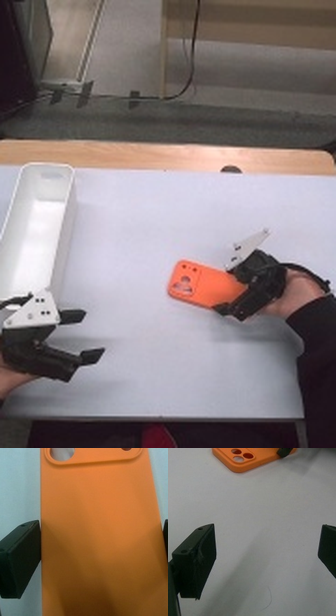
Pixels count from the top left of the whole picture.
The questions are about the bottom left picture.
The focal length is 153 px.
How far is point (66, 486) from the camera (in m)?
0.09
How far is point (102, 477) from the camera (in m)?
0.09
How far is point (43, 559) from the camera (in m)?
0.08
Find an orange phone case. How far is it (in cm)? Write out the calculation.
Location: (101, 535)
Edge pixels: (42, 532), (162, 531)
Size in pixels = sqrt((162 - 42)^2 + (532 - 531)^2) = 120 px
Physical size: about 6.6 cm
Distance = focal length * physical size / size in pixels = 153 * 6.6 / 120 = 8.4 cm
